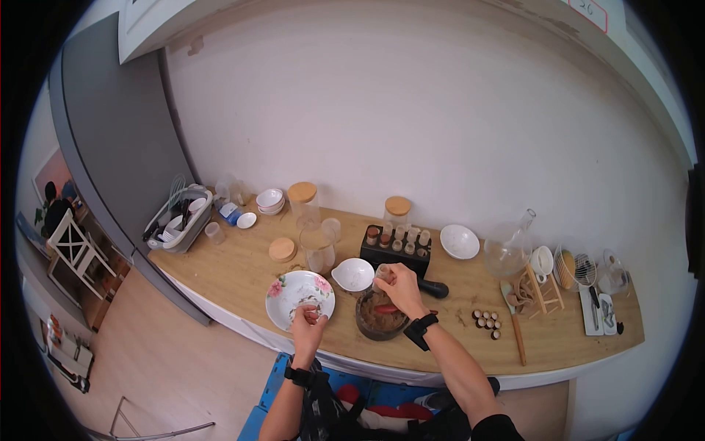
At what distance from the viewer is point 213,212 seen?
0.860m

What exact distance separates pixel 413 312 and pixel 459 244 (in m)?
0.458

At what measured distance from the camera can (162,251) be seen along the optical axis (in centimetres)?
68.8

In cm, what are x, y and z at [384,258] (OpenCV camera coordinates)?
(7.4, 10.9, 67.4)

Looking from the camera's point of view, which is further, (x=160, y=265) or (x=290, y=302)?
(x=160, y=265)

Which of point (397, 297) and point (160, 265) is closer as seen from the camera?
point (397, 297)

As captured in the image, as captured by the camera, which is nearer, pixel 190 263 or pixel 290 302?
pixel 290 302

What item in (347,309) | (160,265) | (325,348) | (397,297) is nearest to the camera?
(397,297)

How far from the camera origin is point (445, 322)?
583 millimetres

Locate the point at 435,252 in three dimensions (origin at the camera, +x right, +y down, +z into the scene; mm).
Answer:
(252, 101, 728)

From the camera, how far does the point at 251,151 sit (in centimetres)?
76.7

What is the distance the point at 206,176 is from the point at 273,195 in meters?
0.391

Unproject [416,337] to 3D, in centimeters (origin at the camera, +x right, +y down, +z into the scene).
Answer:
(11.3, 23.0, 40.1)

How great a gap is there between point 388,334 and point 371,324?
51 mm

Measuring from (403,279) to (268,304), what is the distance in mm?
393

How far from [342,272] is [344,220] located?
24.2 centimetres

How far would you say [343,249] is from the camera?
2.549 ft

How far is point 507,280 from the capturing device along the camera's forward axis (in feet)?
2.145

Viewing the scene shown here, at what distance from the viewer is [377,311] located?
0.551 meters

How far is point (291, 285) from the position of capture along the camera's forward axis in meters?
0.640

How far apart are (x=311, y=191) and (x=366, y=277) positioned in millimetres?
325

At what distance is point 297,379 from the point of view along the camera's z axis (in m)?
0.339

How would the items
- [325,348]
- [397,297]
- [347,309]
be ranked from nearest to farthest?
[397,297] < [325,348] < [347,309]
